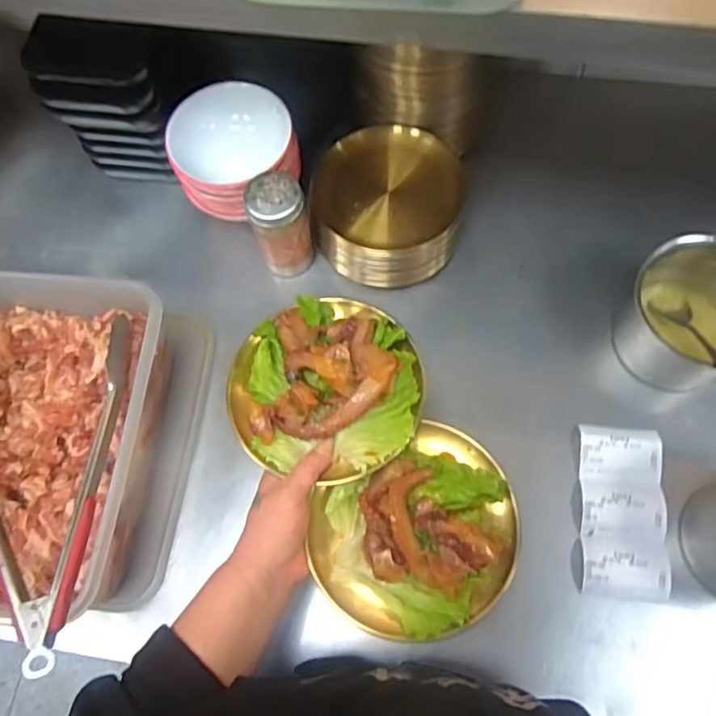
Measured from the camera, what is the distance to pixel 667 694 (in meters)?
0.518

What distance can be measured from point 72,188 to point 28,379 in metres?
0.279

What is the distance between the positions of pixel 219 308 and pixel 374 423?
0.875 ft

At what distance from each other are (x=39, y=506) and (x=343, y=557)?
0.293m

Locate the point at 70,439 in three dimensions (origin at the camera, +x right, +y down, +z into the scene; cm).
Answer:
(-27.6, 7.8, 58.0)

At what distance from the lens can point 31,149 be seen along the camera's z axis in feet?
2.477

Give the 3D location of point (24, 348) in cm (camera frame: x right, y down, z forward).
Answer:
(-34.4, -1.0, 62.3)

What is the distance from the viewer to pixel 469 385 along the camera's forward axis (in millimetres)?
675

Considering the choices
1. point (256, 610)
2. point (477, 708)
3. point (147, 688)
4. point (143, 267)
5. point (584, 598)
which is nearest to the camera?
point (477, 708)

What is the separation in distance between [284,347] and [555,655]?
0.372 m

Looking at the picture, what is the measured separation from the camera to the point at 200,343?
0.663m

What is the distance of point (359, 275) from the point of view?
71.8cm

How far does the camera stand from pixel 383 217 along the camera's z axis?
27.24 inches

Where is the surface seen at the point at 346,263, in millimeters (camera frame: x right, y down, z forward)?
(-14, -111, 709)

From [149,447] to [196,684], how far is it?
29.4 cm

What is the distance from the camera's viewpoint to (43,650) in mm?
444

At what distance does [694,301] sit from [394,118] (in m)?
0.397

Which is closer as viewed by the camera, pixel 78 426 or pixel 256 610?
pixel 256 610

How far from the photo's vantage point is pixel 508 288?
2.298 feet

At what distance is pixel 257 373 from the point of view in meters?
0.526

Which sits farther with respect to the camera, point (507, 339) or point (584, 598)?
point (507, 339)

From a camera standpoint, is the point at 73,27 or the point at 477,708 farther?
the point at 73,27

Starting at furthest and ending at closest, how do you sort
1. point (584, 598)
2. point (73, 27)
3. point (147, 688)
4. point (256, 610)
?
point (73, 27) → point (584, 598) → point (256, 610) → point (147, 688)
